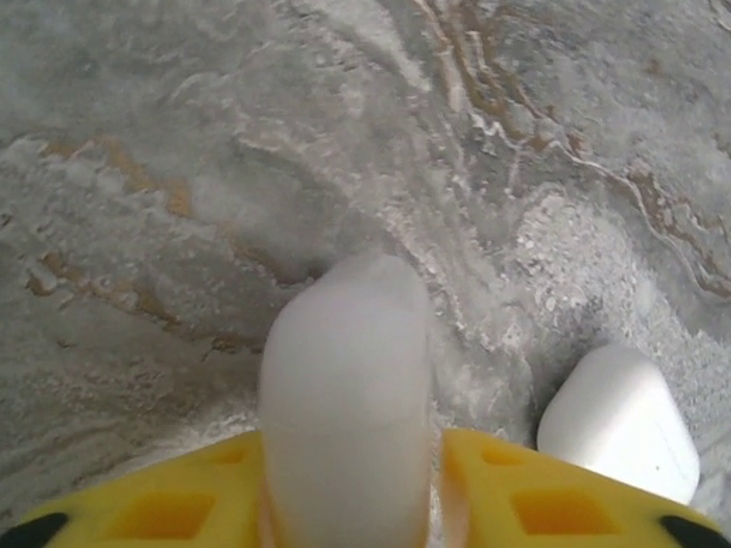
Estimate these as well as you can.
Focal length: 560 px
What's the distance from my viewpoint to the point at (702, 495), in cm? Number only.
21.3
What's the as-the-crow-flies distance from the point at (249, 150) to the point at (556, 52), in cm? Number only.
9.6
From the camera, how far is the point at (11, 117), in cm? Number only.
8.4
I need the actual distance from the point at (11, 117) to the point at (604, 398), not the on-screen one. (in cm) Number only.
14.4
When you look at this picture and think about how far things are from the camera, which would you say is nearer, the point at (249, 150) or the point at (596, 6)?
point at (249, 150)
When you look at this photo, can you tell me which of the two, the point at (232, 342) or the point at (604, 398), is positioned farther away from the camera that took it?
point at (604, 398)
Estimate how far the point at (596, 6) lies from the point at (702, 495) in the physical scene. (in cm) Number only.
18.1
